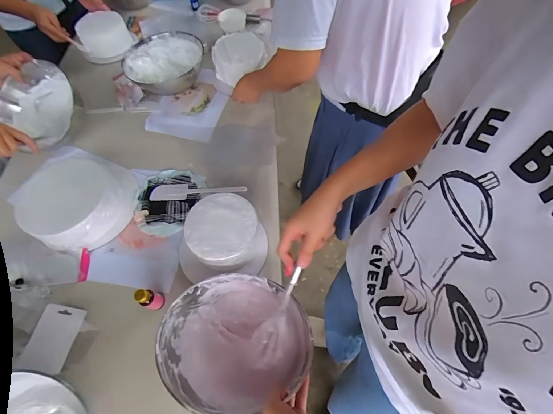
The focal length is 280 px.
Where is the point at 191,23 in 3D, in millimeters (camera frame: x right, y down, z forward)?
(-312, -671, 1021)

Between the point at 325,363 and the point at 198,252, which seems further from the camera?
the point at 325,363

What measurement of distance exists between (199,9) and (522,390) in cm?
128.7

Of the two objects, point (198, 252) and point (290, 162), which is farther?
point (290, 162)

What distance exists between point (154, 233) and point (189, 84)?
464 millimetres

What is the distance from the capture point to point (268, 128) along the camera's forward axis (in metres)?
0.807

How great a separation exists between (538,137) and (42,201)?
0.826m

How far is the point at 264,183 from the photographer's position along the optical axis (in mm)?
742

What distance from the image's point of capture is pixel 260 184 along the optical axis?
29.01 inches

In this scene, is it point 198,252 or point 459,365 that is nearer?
point 459,365

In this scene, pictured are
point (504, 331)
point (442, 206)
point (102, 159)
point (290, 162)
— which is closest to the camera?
point (504, 331)

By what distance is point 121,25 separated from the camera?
0.959 meters

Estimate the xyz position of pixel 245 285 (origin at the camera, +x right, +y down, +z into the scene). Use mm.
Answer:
(-62, 153, 553)

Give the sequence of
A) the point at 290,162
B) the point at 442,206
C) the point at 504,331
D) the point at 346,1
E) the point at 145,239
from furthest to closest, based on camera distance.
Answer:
1. the point at 290,162
2. the point at 145,239
3. the point at 346,1
4. the point at 442,206
5. the point at 504,331

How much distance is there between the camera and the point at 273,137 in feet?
2.575

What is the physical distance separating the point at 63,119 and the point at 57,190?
0.303m

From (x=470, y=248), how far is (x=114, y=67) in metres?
1.212

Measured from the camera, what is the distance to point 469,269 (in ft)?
0.727

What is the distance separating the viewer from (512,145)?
189 mm

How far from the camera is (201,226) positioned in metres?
0.570

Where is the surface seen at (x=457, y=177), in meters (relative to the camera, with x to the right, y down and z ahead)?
(0.140, -0.023, 0.220)

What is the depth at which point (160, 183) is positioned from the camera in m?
0.714

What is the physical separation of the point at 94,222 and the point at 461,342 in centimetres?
66.7
